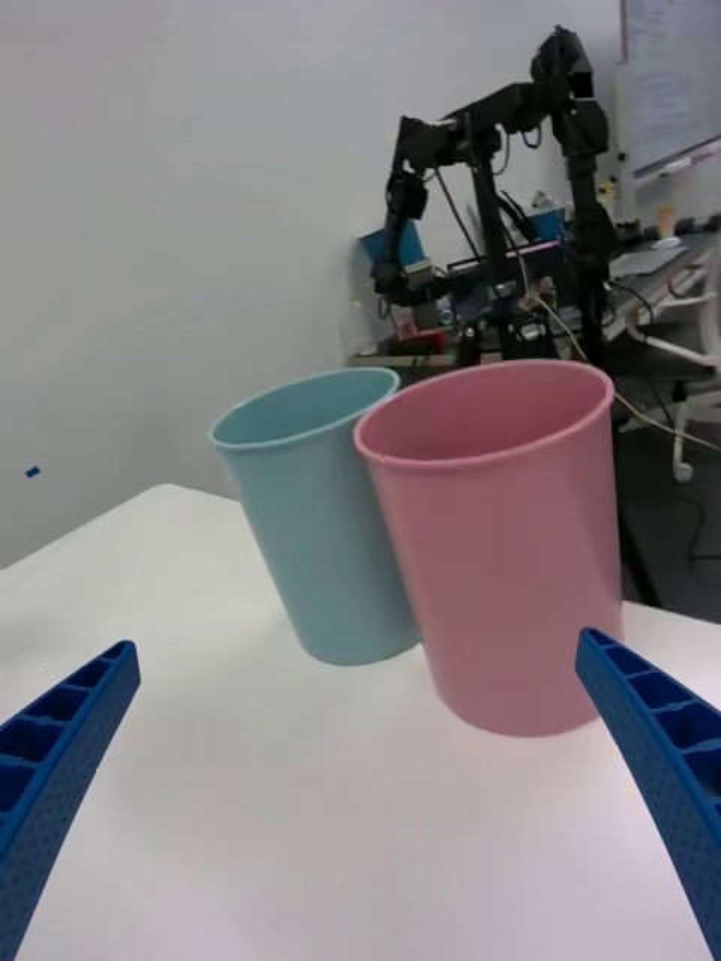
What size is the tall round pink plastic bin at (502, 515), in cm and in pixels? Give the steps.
Physical span ≈ 26.4 cm
Edges: (482, 368), (495, 731)
Apparent span = √((495 − 482)² + (731 − 368)²) = 363 px
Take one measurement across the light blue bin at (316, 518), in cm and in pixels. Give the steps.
Physical span ≈ 25.6 cm
Edges: (303, 382), (322, 659)
Apparent span = √((322 − 303)² + (659 − 382)²) = 278 px
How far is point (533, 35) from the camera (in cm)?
250.6
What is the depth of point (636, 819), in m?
0.339
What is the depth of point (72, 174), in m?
1.377
